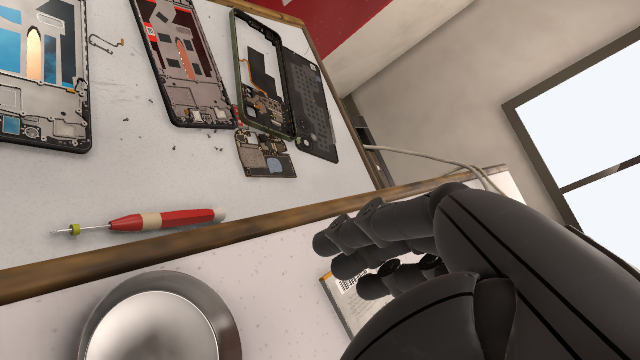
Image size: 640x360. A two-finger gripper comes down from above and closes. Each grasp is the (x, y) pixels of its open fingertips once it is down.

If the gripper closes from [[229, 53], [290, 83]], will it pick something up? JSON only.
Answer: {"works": true}

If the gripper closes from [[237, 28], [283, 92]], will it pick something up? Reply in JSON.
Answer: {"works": false, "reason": "slips"}

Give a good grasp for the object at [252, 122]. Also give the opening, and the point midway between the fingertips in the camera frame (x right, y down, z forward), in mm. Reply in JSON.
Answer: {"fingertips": [[229, 64], [291, 95]], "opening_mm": 89, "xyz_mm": [-65, -113, 493]}

